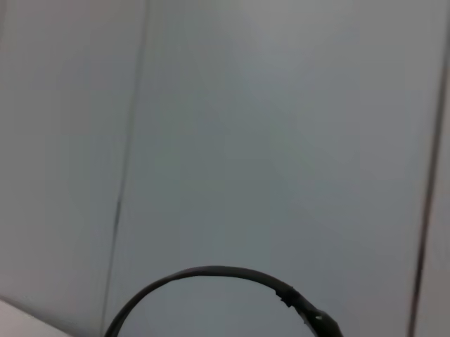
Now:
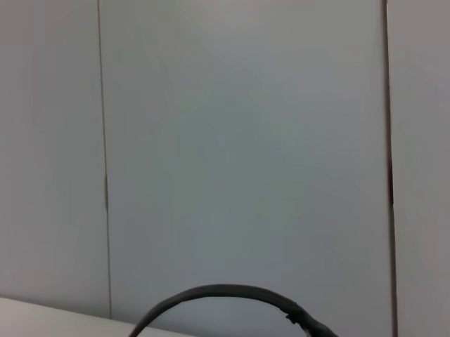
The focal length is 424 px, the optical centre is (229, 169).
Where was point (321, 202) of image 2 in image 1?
[340, 278]
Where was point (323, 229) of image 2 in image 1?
[337, 309]
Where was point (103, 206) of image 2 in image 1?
[113, 229]
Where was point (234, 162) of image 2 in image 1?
[252, 212]
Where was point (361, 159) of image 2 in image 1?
[393, 241]
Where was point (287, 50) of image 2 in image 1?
[328, 103]
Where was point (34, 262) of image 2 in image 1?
[38, 272]
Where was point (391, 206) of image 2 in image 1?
[420, 301]
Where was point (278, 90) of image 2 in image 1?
[311, 144]
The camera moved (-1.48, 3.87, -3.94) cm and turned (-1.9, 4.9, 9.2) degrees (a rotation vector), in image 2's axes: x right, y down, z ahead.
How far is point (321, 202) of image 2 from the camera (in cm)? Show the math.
Same point in image 1: (340, 278)
Lens distortion: small
With the camera's turn undone = (340, 278) rotated by (1.9, -4.9, -9.2) degrees = (316, 245)
Shift in y = 245 − 202 = 43 px
Pixels from centre = 245 − 169 = 76 px
Depth = (focal length × move down − pixels from centre × move ahead) / shift = (424 × 3.87 − 76 × (-3.94)) / 43 = (1640.88 − (-299.44)) / 43 = 1940.32 / 43 = 45.1 cm
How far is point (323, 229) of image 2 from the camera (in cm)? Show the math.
Same point in image 1: (337, 309)
Lens distortion: small
With the camera's turn undone = (337, 309) rotated by (1.9, -4.9, -9.2) degrees = (318, 275)
Shift in y = 275 − 229 = 46 px
Pixels from centre = 275 − 169 = 106 px
Depth = (focal length × move down − pixels from centre × move ahead) / shift = (424 × 3.87 − 106 × (-3.94)) / 46 = (1640.88 − (-417.64)) / 46 = 2058.52 / 46 = 44.8 cm
